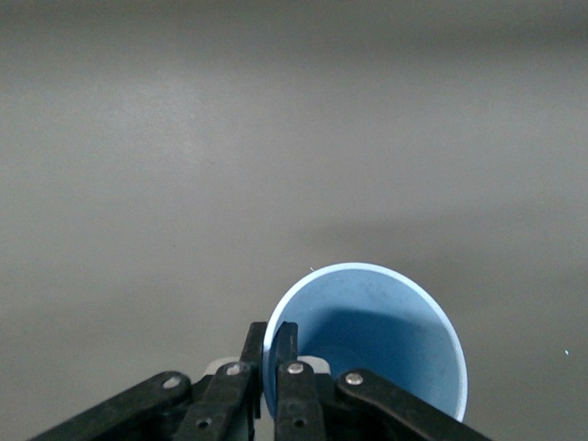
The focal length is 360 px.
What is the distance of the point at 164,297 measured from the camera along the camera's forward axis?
49.7cm

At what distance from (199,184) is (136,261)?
139 mm

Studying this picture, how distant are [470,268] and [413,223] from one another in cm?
10.9

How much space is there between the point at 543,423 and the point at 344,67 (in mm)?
617

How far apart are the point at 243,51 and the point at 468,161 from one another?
0.33 metres

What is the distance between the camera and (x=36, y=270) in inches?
19.01

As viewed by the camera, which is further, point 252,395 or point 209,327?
point 209,327

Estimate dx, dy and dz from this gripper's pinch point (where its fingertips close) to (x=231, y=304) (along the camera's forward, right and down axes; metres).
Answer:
(0.338, -0.083, 0.051)

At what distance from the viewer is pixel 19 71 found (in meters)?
0.44

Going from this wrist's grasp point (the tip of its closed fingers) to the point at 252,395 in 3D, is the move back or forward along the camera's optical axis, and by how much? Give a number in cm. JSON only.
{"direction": "back", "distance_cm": 4.5}

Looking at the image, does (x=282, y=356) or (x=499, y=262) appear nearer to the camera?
(x=282, y=356)

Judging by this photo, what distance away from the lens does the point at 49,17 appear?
42.8cm

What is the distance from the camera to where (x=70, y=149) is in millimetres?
456

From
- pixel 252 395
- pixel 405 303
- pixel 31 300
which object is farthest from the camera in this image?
pixel 31 300

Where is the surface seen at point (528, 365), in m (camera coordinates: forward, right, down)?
(0.538, 0.354, 0.215)

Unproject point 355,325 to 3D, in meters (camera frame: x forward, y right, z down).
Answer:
(0.205, 0.034, 0.058)

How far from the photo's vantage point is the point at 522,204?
0.49m

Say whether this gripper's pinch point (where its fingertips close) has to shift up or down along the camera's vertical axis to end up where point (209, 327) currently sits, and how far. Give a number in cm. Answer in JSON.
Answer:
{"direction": "down", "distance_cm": 8.5}

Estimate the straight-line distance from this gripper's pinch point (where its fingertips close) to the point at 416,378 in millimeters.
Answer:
71

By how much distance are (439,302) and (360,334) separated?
35.3 cm

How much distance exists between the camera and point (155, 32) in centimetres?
43.6

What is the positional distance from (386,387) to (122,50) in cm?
48.8

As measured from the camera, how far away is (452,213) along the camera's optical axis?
49.2 cm

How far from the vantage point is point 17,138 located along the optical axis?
451 millimetres

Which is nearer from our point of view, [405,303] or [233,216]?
[405,303]

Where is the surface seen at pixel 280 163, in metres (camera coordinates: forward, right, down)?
(0.470, -0.021, -0.081)

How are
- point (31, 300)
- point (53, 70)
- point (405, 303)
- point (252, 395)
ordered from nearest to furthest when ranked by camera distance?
point (252, 395) < point (405, 303) < point (53, 70) < point (31, 300)
